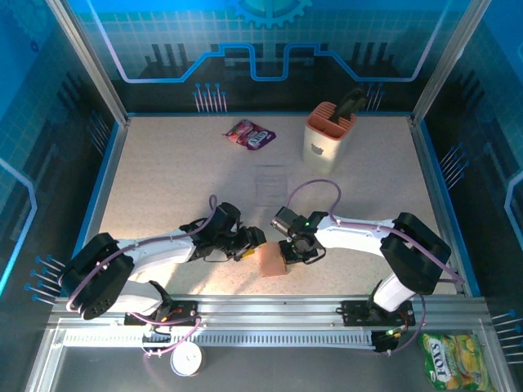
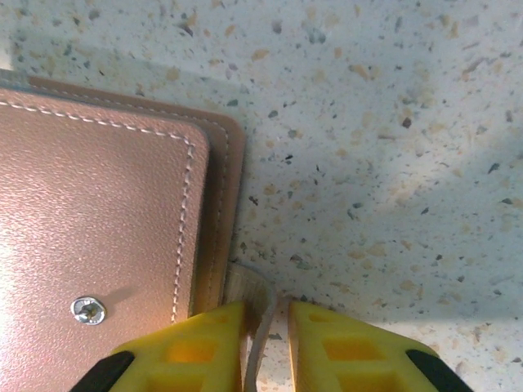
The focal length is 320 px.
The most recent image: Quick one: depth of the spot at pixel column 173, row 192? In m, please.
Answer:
0.068m
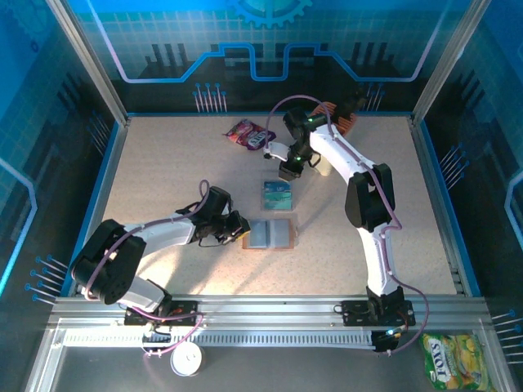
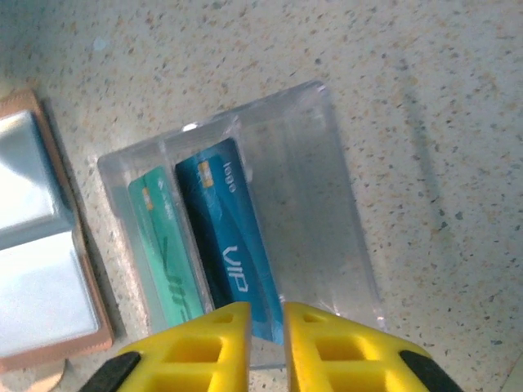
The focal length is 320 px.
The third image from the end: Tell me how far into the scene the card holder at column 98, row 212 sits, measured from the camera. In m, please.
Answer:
0.071m
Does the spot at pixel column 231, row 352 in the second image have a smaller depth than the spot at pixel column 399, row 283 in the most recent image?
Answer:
Yes
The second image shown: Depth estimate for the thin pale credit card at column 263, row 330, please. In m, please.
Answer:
0.078m
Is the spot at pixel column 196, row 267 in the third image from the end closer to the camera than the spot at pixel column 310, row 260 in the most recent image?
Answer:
Yes
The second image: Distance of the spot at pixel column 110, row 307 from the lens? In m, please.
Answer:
0.081m
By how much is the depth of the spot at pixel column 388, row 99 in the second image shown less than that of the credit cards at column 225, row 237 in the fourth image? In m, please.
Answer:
0.065m
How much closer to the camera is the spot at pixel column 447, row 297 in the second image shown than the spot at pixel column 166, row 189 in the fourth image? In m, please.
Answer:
0.050m
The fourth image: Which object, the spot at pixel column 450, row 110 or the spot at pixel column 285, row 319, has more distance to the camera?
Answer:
The spot at pixel column 450, row 110
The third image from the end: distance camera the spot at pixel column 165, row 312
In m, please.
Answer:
0.080m
